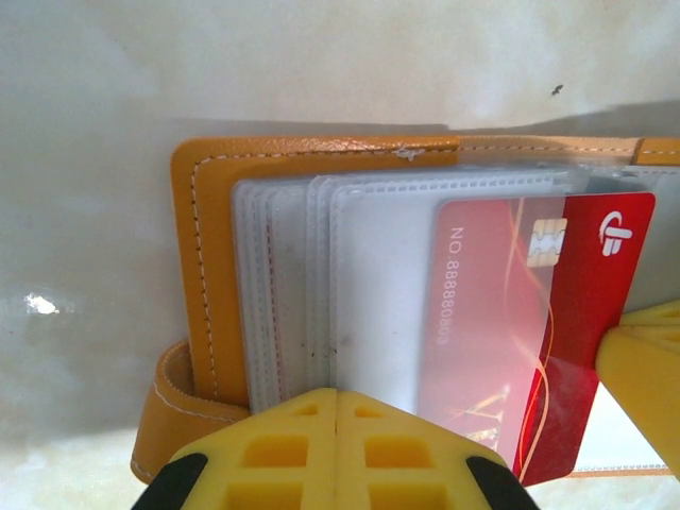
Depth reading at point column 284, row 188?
7.4 cm or so.

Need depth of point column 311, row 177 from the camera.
Its depth is about 7.7 cm.

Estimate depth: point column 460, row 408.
It's 10.0 cm away.

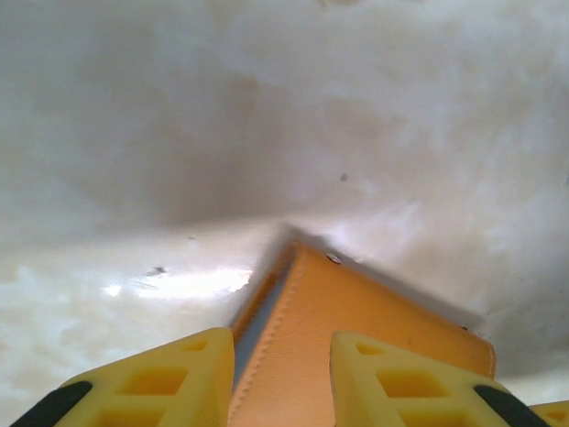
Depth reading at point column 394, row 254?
15.0 cm or so.

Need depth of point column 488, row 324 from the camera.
Its depth is about 17.1 cm.

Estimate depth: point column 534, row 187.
It's 15.3 cm away.

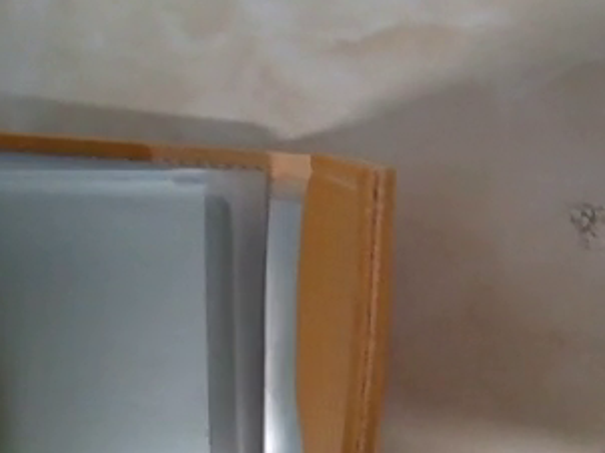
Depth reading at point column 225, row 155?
15.2 cm or so.

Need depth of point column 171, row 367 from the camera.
Its depth is about 14.1 cm.

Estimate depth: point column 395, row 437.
It's 14.1 cm away.

